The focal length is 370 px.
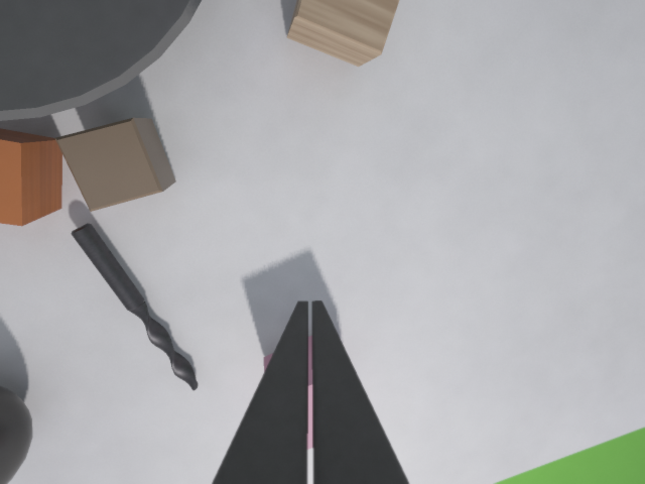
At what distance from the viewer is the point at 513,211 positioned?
8.49 inches

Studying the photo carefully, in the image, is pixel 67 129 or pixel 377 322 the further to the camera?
pixel 377 322

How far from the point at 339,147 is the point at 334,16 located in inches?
2.43

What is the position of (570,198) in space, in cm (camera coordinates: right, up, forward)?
(14.7, 2.6, 22.0)

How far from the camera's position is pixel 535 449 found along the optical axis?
0.921 ft

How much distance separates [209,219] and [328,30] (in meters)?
0.10

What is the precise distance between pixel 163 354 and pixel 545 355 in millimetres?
245

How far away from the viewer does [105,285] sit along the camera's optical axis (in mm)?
188

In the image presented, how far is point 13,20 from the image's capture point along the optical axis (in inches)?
5.70

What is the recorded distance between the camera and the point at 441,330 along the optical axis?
232 mm

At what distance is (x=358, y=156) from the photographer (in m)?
0.19

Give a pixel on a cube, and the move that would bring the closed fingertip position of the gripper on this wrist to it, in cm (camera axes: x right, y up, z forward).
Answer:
(117, 162), offset (-7.6, 5.3, 4.0)

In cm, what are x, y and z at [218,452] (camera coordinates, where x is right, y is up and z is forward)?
(-6.5, -13.0, 23.1)

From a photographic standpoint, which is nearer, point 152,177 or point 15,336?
point 152,177

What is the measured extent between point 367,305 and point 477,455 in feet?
0.52

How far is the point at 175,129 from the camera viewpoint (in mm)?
172

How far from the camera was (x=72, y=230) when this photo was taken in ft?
0.58

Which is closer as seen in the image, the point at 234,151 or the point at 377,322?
the point at 234,151
